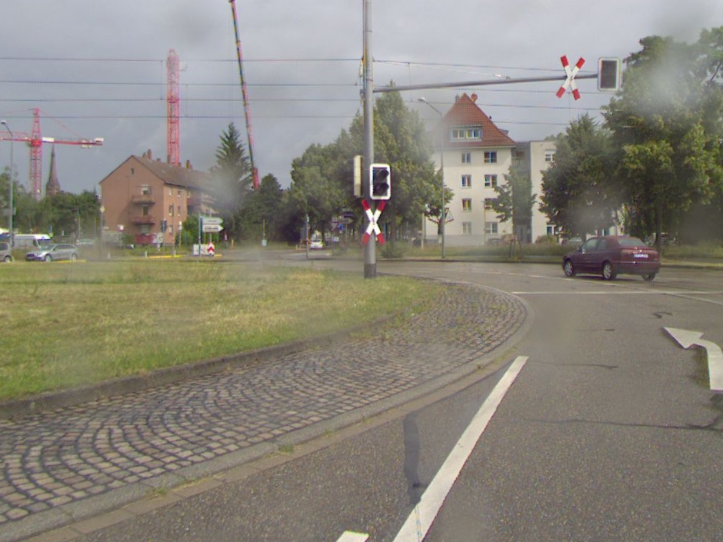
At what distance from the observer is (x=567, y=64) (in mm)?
22713

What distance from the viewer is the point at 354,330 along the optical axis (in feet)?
32.0

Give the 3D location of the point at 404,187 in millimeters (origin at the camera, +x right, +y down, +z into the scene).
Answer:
(2917, -5526, 51496)

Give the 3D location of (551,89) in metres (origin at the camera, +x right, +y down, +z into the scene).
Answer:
(5.73, -5.26, 22.49)

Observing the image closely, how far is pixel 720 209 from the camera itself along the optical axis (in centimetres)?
4834

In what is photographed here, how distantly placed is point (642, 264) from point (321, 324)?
16991 mm

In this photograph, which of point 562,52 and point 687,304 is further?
point 562,52

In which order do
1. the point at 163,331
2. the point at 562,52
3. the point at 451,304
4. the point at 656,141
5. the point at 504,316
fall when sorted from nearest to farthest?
the point at 163,331
the point at 504,316
the point at 451,304
the point at 562,52
the point at 656,141

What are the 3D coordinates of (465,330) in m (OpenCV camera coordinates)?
(1.37, 0.75, 10.06)

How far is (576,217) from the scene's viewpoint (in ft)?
176

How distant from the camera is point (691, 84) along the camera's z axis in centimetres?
3979

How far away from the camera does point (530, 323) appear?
11528 millimetres

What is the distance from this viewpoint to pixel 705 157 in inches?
1552

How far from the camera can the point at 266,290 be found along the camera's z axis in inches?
570

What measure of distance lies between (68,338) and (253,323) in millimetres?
2191

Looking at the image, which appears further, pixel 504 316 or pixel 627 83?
pixel 627 83

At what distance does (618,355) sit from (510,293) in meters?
7.13

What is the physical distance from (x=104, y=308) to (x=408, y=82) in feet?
42.8

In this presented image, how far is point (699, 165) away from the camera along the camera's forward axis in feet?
127

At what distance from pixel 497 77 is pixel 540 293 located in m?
8.39

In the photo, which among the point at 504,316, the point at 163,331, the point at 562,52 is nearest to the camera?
the point at 163,331

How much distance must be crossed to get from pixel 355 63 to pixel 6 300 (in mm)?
12343

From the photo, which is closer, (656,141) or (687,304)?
(687,304)
